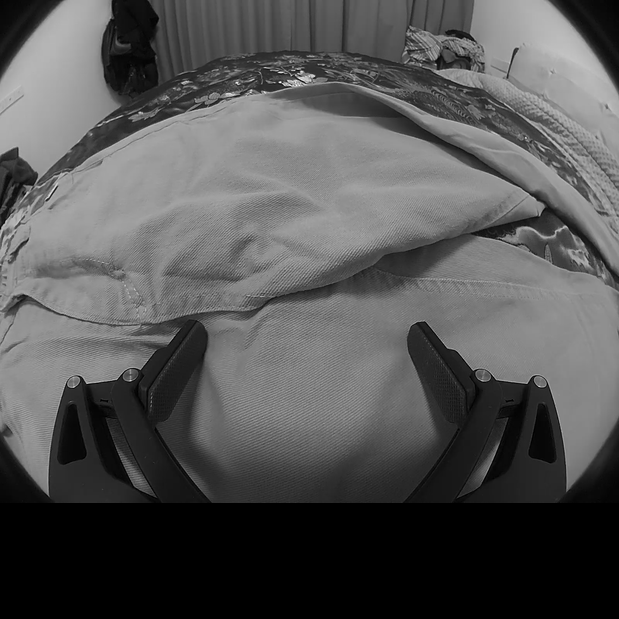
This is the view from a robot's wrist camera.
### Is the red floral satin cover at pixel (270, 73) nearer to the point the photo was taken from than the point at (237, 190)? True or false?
False

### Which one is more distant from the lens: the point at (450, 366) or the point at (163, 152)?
In terms of distance to the camera, between the point at (450, 366) and the point at (163, 152) the larger belongs to the point at (163, 152).

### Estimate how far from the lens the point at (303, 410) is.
The point at (303, 410) appears at a camera distance of 6.7 cm.

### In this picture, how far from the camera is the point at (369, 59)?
Seen from the camera, the point at (369, 59) lies at a depth of 84.9 cm.

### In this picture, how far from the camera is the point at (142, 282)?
In this image, the depth of the point at (142, 282) is roughly 8.8 cm.

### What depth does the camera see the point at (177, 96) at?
The point at (177, 96) is at a depth of 33.6 cm.

